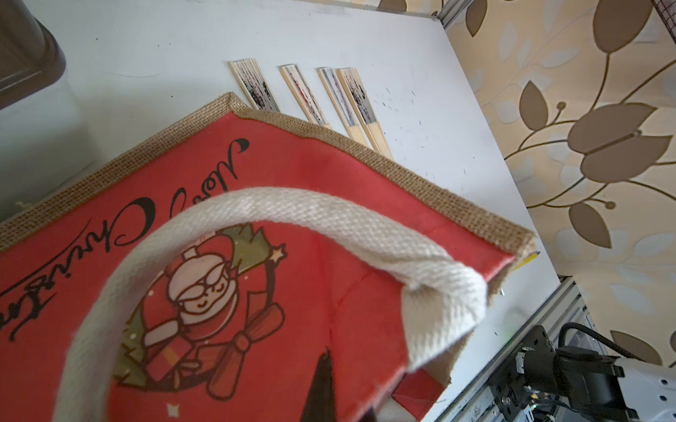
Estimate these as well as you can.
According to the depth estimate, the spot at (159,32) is 14 inches from the camera.
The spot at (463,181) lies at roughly 22 inches from the camera.
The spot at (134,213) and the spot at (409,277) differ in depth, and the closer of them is the spot at (409,277).
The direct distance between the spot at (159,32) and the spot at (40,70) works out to 10 inches.
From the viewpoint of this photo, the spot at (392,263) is 3 inches away.
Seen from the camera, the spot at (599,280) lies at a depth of 24 inches.
